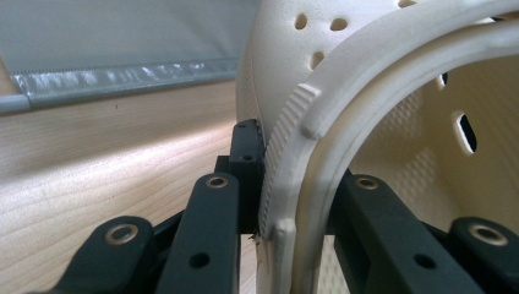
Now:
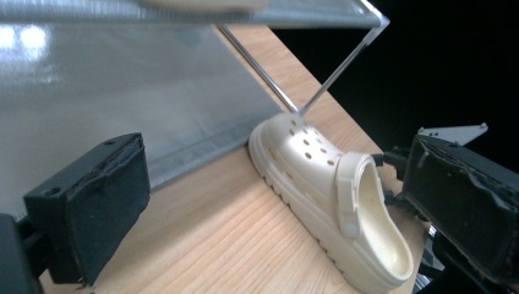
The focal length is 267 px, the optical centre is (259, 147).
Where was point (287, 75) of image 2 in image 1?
hidden
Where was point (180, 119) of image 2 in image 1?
[227, 36]
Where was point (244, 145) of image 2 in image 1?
hidden
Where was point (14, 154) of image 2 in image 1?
[99, 20]
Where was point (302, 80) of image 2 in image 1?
hidden
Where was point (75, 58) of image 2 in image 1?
out of view
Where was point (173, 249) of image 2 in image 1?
[210, 134]
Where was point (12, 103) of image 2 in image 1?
out of view
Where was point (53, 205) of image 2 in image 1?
on the gripper
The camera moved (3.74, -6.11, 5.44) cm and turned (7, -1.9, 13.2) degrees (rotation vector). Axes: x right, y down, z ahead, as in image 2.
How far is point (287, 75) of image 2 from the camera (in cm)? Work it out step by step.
Match in image 1: hidden, so can't triangulate
Depth by eye: about 53.1 cm
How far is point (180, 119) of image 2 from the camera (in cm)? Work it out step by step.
Match in image 1: (227, 36)
Lens distortion: small
With the camera's turn undone = (227, 36) rotated by (-7, 1.9, -13.2) degrees = (217, 81)
Parallax in y = 81 - 119 = -38 px
Pixels from centre = 81 - 147 = -66 px
Depth = (focal length * move down - pixels from centre * move ahead) / parallax = (267 * (-6.11) - (-66) * 5.44) / (-38) = (-1631.37 - (-359.04)) / (-38) = -1272.33 / (-38) = 33.5 cm
